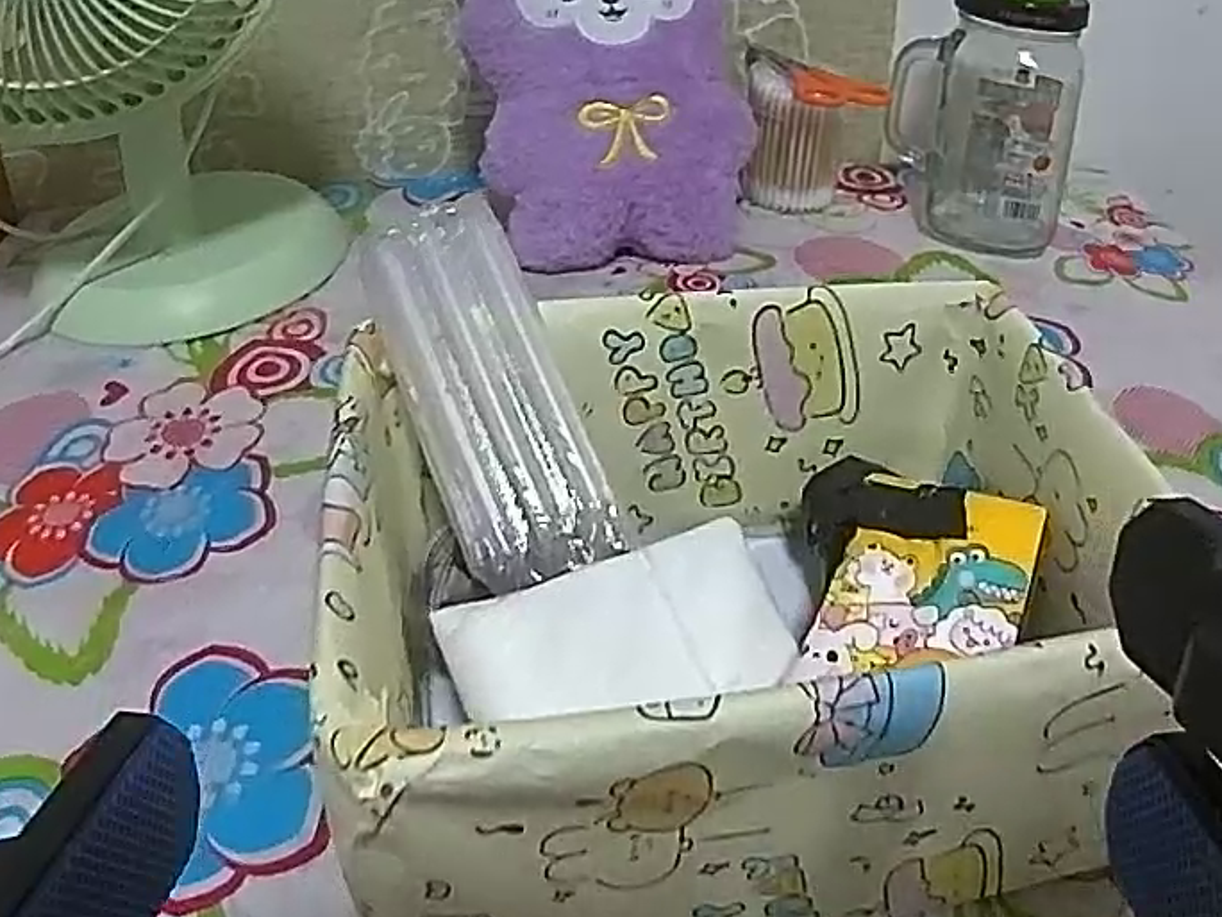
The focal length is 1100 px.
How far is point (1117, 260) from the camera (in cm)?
57.3
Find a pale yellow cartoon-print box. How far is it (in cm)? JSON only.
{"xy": [795, 810], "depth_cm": 20.5}
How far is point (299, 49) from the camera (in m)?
0.59
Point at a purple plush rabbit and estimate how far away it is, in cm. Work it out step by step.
Position in the image: (617, 140)
Edge pixels: (491, 90), (726, 49)
Apparent size = √((726 − 491)² + (90 − 49)²) = 239 px
Physical size ≈ 11.9 cm
Depth = focal length × physical size / apparent size = 1100 × 11.9 / 239 = 54.8 cm
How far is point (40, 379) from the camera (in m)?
0.45
